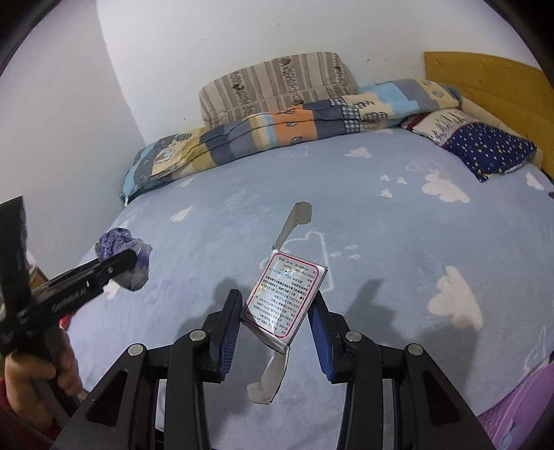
what is distance of the red-bordered label @ [285, 293] to the camera
Answer in m.
0.105 metres.
Estimate the real-world distance between the surface at [369, 130] and the red-bordered label @ [285, 293]. Answer in m.
0.887 metres.
What's the length of the vector from the surface at [106, 130] to the surface at [179, 375], in m?
1.410 metres.
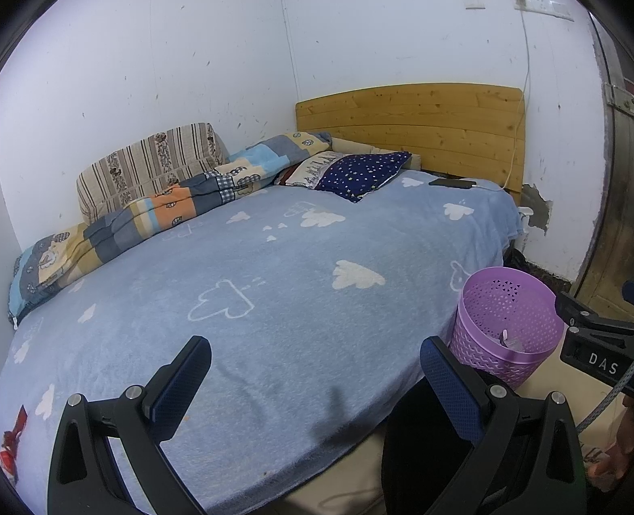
what is distance of the blue cloud-print blanket @ [277, 280] to the camera
Answer in m.
0.466 metres.
Estimate the real-world distance between the surface at [207, 383] and the surface at [306, 169]. Answer in m.
0.963 metres.
What's the length of the vector from the blue cloud-print blanket @ [277, 280] to the folded quilt @ [156, 207], in m?
0.715 metres.
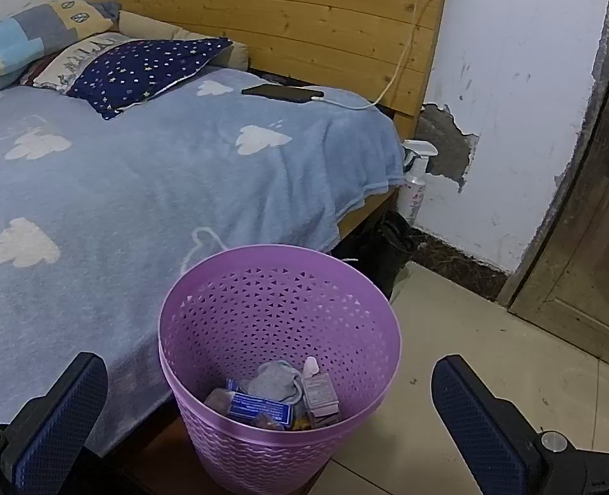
what is distance of the spray bottle @ [415, 184] to the camera
Answer in m.
0.847 metres.
Estimate the real-world distance between the purple perforated waste basket @ [252, 312] and the spray bottle @ [415, 184]. Answer in m.
0.555 metres.
What's the length of the vector from the surface at [319, 273] to the surface at [2, 66], in m?
1.004 metres.
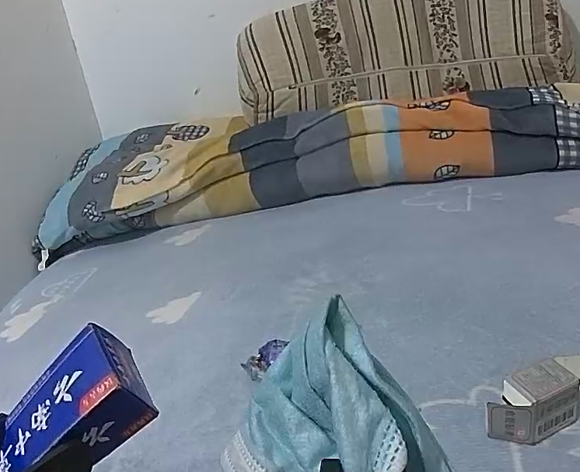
what is distance of the light blue face mask @ [340, 410] to the camera
Answer in m.
0.119 metres.
Estimate the real-world distance between the light blue face mask @ [340, 410] and the small grey opened box @ [543, 406]. Answer in m.
0.218 metres.
What's the length of the vector from the folded patchwork quilt @ [364, 145] to the surface at [108, 12], in m?
0.974 metres.
